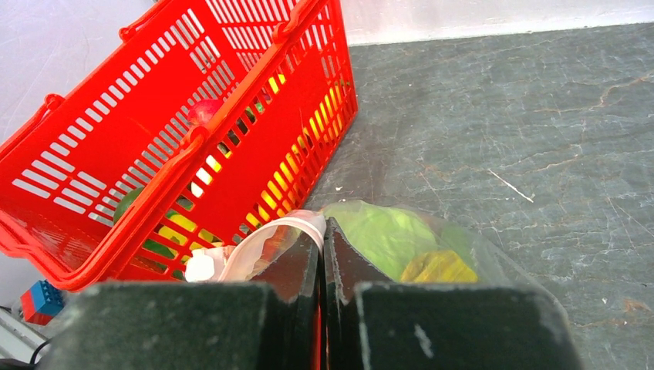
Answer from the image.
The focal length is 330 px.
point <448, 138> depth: 49.2cm
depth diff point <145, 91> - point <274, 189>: 9.5cm
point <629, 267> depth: 33.3cm
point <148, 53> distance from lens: 54.2cm
